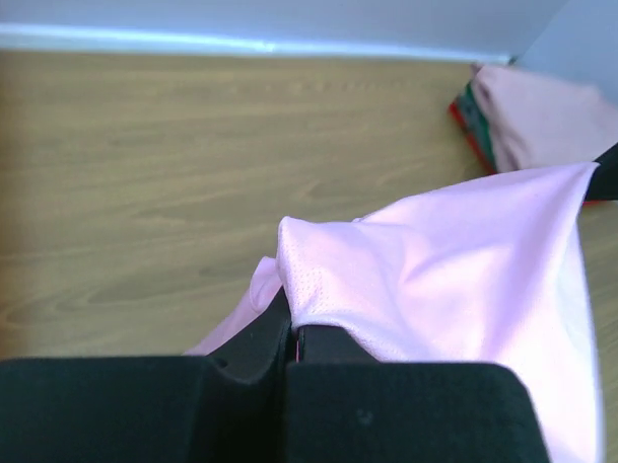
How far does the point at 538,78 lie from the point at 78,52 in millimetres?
641

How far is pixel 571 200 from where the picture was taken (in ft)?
0.736

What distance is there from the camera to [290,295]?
0.117 meters

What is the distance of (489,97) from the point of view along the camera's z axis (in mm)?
549

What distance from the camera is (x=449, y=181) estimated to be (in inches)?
21.67

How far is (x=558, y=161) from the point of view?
508 millimetres

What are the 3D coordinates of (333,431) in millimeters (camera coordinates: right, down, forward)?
(2, 15, 29)

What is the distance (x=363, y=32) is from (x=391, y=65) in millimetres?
67

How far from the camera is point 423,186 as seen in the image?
530 mm

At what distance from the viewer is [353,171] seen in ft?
1.654

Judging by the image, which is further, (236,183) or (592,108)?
(592,108)

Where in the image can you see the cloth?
(447,285)

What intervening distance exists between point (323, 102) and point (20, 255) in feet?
1.292

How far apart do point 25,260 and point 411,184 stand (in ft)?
1.406

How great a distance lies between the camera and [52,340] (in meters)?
0.315

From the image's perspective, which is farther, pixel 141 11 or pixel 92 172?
pixel 141 11

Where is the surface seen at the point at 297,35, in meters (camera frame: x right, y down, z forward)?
(-0.016, -0.290, 0.591)

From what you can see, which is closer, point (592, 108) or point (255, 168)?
point (255, 168)
